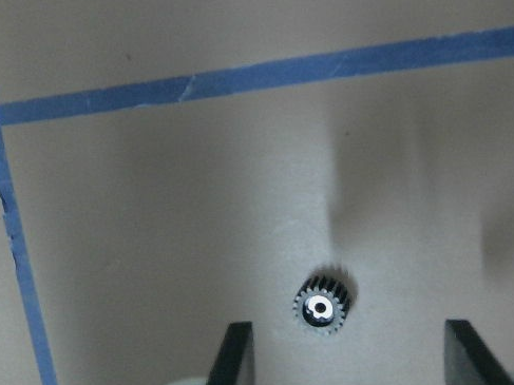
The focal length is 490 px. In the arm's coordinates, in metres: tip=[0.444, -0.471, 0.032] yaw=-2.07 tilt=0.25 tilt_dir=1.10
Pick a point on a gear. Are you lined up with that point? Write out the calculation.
Gear: pixel (322, 300)
Where the gripper would land: (364, 300)
Gap right in the picture ≈ -0.017 m
Gap up in the picture ≈ 0.000 m
Picture right, in the arm's axes = (cos(yaw), sin(yaw)) = (cos(-2.07), sin(-2.07)) = (-0.479, -0.878)
Picture up, in the arm's axes = (-sin(yaw), cos(yaw)) = (0.878, -0.479)
Move = gap right × picture right + gap up × picture up = -0.017 × (-0.479, -0.878) + 0.000 × (0.878, -0.479) = (0.008, 0.015) m
New position = tip + move = (0.444, -0.471) + (0.008, 0.015) = (0.452, -0.456) m
Distance to move = √(0.008² + 0.015²) = 0.017 m
Lined up (within 0.02 m)? 0.017 < 0.02, so yes
